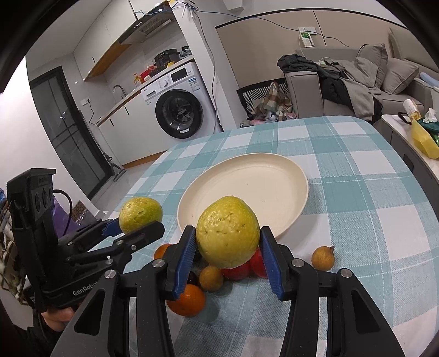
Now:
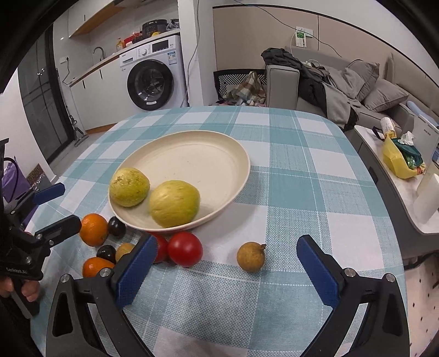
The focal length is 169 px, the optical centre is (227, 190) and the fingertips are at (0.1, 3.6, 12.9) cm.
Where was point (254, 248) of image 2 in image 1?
[325, 251]
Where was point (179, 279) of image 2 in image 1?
[262, 290]
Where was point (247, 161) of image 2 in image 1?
[303, 176]
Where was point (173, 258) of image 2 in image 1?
[256, 272]
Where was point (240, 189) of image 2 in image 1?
[305, 202]
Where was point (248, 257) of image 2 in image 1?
[322, 259]
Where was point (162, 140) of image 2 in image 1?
[218, 167]
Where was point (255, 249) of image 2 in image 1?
[327, 251]
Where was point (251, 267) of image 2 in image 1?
[325, 267]
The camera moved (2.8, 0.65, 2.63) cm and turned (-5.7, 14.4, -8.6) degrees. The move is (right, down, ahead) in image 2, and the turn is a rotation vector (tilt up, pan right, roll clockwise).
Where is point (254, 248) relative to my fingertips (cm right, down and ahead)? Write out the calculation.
Match in image 1: (325, 251)
Lens distortion: too large to triangulate
Depth by eye ~ 13.8 cm
Right of the camera ~ 2.3 cm
Down from the camera ~ 5.0 cm
From the fingertips = (right, down, depth) - fingertips = (2.3, 5.0, 13.8) - (0.1, 3.6, 12.9) = (2.2, 1.4, 0.9) cm
Between the fingers? maybe
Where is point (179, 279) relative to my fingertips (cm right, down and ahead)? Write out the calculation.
Match in image 1: (262, 290)
Lens distortion: too large to triangulate
Depth by eye ~ 14.2 cm
Right of the camera ~ -4.6 cm
Down from the camera ~ 8.6 cm
From the fingertips = (right, down, depth) - fingertips = (-4.6, 8.6, 14.2) - (0.1, 3.6, 12.9) = (-4.7, 5.0, 1.3) cm
Between the fingers? no
